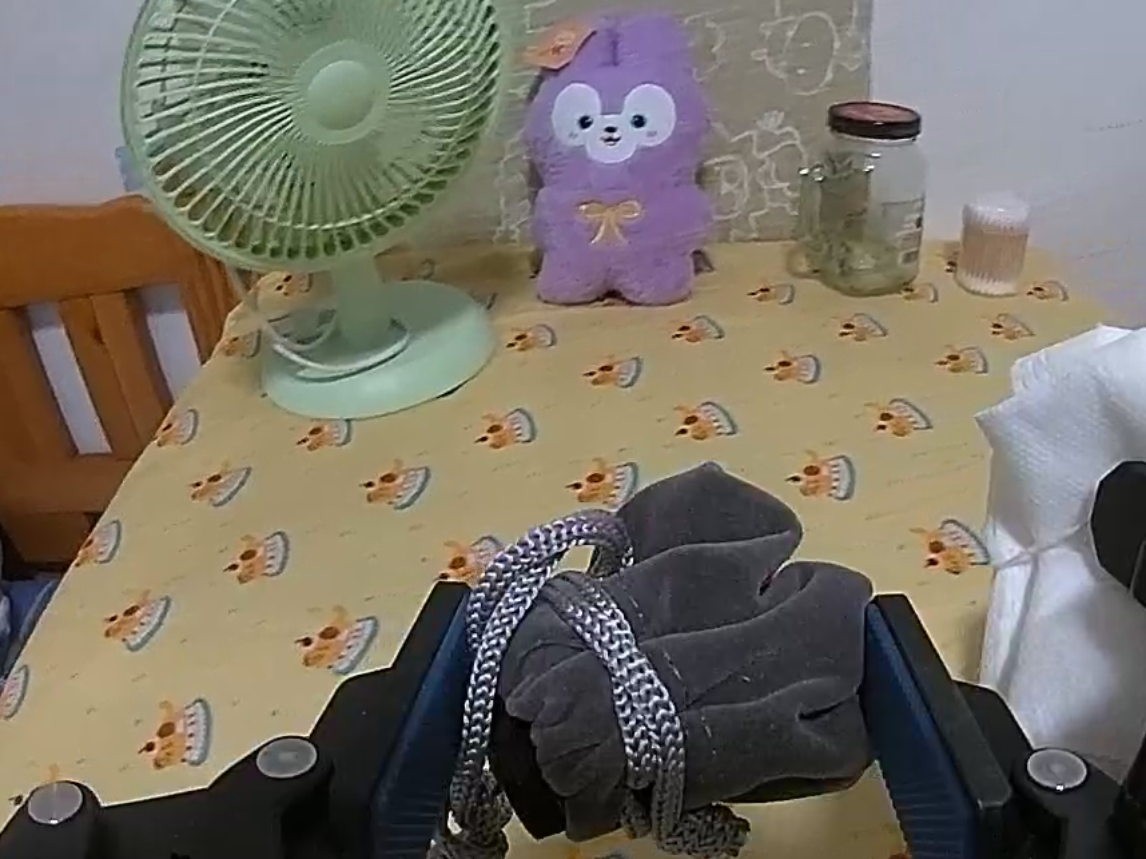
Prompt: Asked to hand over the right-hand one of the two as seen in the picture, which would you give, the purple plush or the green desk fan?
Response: The purple plush.

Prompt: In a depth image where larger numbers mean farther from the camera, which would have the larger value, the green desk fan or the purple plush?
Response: The purple plush.

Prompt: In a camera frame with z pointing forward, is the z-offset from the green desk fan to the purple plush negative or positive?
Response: Positive.

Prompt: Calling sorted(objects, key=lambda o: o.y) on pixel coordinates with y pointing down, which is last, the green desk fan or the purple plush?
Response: The purple plush.

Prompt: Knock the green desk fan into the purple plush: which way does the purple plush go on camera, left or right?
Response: Right.

